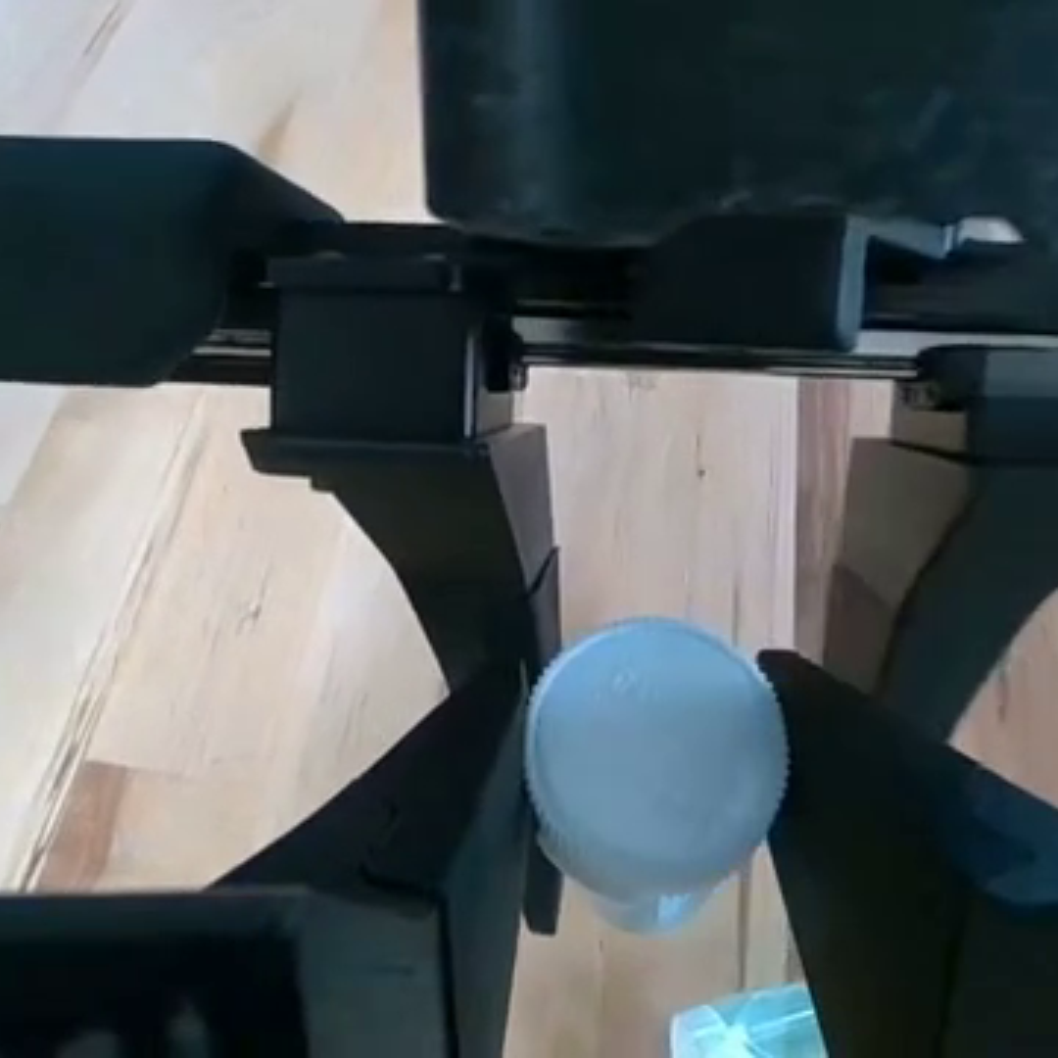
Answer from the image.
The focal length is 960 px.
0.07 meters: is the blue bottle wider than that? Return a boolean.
false

